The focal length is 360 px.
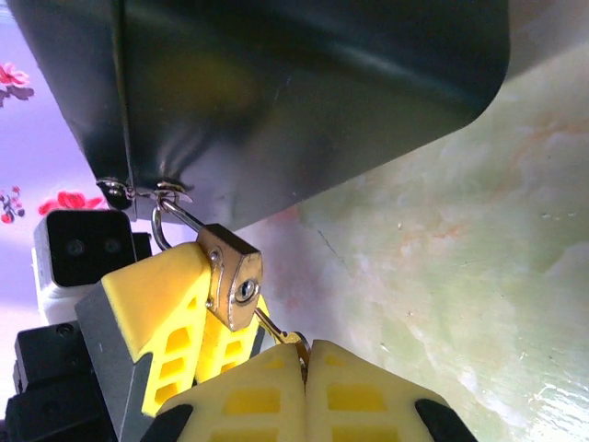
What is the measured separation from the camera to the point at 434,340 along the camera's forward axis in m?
0.132

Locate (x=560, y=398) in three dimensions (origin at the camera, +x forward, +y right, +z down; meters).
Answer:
(0.092, 0.068, 0.046)

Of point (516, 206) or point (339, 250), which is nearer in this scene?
point (516, 206)

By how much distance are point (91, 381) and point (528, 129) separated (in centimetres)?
18.2

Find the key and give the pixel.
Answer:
(274,330)

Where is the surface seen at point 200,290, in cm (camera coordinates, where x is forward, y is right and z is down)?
(11.9, -3.2, 2.3)

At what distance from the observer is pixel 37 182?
678mm

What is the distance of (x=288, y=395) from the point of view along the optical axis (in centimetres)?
6.7

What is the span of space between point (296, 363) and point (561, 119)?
8.9 centimetres

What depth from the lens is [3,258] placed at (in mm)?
646

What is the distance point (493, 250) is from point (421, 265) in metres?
0.033

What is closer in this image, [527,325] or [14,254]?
[527,325]

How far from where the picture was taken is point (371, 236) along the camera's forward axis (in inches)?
6.56

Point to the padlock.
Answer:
(232, 274)

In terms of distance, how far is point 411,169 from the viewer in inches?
5.52

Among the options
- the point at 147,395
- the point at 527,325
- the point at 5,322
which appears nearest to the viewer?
the point at 527,325

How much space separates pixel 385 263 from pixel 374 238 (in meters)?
0.013

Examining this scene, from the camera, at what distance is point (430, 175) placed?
13.1cm

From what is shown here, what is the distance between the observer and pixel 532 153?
3.81 inches
